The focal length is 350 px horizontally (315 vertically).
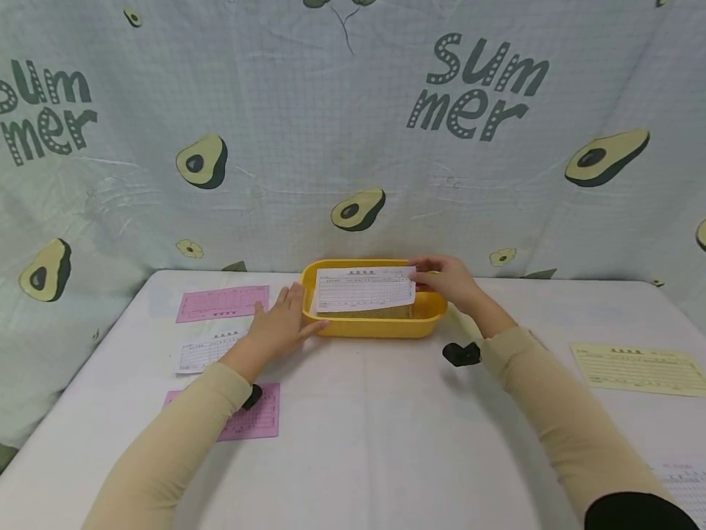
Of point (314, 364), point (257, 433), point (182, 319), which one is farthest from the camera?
point (182, 319)

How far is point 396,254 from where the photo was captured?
683mm

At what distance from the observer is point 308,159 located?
541mm

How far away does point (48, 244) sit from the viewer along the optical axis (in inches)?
17.56

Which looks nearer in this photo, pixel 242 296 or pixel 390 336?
pixel 390 336

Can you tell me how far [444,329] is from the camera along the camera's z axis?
1.982ft

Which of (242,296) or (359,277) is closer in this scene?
(359,277)

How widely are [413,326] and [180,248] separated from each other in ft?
1.57

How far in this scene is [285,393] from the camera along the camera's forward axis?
19.97 inches

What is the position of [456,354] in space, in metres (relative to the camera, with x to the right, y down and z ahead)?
(0.134, 0.130, 0.477)

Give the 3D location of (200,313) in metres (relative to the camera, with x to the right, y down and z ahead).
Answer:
(-0.277, 0.098, 0.616)

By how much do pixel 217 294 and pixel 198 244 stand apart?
121mm

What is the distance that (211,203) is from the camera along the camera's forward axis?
59.9 cm

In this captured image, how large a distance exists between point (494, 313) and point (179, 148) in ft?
1.73

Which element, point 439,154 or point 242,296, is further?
point 242,296

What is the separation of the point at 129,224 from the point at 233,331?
0.29 m

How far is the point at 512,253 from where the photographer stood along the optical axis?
689 millimetres

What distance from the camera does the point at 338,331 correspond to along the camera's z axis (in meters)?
0.58

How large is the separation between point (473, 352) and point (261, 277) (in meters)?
0.43

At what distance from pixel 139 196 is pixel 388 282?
463 mm

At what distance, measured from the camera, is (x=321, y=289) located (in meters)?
0.59

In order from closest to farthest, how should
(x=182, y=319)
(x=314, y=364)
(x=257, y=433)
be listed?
(x=257, y=433)
(x=314, y=364)
(x=182, y=319)

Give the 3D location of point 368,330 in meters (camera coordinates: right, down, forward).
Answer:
(0.024, 0.119, 0.579)
